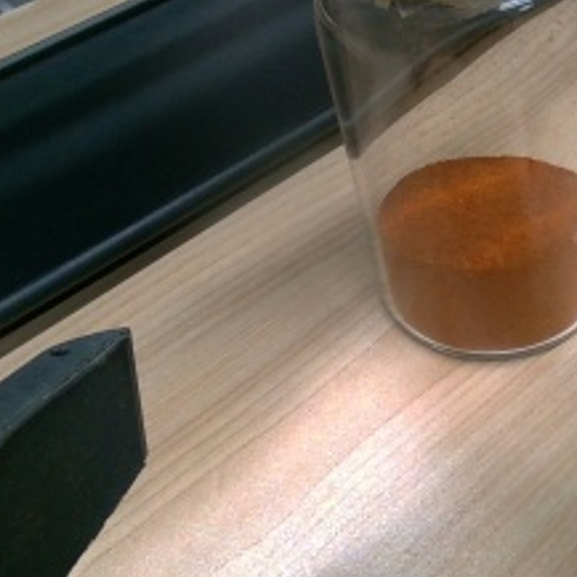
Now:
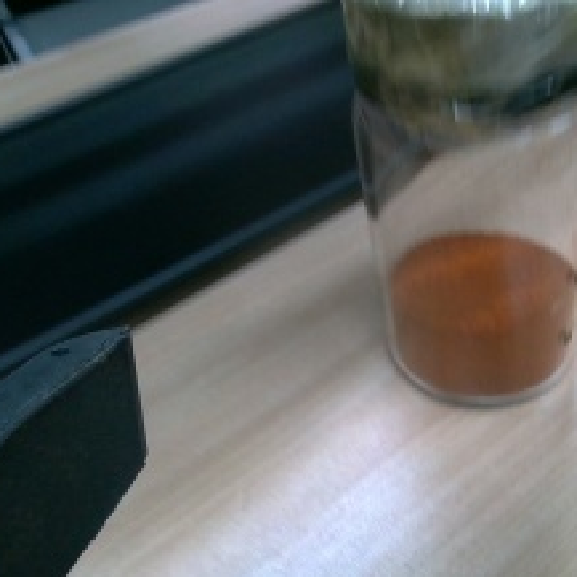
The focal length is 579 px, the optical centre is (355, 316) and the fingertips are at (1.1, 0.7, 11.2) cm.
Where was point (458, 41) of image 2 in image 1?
out of view
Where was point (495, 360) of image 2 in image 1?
[508, 304]
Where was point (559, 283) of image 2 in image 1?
out of view
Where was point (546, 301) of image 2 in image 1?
[566, 231]
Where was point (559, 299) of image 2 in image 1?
out of view
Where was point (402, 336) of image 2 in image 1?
[397, 283]
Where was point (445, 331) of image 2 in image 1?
[447, 274]
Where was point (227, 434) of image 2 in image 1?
[201, 406]
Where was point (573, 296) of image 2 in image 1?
out of view
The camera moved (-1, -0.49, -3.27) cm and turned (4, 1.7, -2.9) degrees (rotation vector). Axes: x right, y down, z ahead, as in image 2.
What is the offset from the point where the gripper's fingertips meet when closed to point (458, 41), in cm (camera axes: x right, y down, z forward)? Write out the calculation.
Match in image 1: out of view, so can't triangulate
Depth by eye ~ 13.8 cm
Right of the camera = (x - centre x) * depth / focal length = (458 - 355) * 13.8 / 579 = 2.5 cm
Down from the camera = (y - centre y) * depth / focal length = (41 - 316) * 13.8 / 579 = -6.6 cm
From the fingertips = (right, down, depth) - fingertips = (2.5, -6.6, 13.8) - (1.1, 0.7, 11.2) = (1.4, -7.3, 2.6) cm
If I closed now, would that point be between the fingertips? no
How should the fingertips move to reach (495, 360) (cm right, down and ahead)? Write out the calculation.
Match in image 1: (508, 304)
Lens distortion: small
Without the rotation = (508, 304) rotated by (-4, -1.7, 2.9) degrees = (489, 352)
Disparity in y = 352 - 360 = -8 px, too small to triangulate
Depth by eye ~ 20.2 cm
Right of the camera = (x - centre x) * depth / focal length = (495 - 355) * 20.2 / 579 = 4.9 cm
Down from the camera = (y - centre y) * depth / focal length = (360 - 316) * 20.2 / 579 = 1.5 cm
From the fingertips = (right, down, depth) - fingertips = (4.9, 1.5, 20.2) - (1.1, 0.7, 11.2) = (3.8, 0.8, 9.0) cm
If I closed now, would that point be between the fingertips? no
